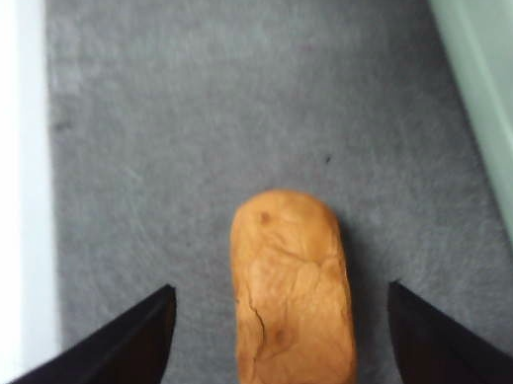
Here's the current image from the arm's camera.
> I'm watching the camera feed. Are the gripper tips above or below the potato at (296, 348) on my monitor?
In the photo, the gripper tips are above the potato at (296, 348).
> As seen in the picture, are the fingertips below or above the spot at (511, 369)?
The fingertips appear above the spot at (511, 369) in the picture.
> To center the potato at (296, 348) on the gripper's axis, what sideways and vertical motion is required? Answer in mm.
You'd move 5 millimeters to the right and 39 millimeters down.
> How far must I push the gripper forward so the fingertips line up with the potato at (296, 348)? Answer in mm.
I'd say 25 millimeters.
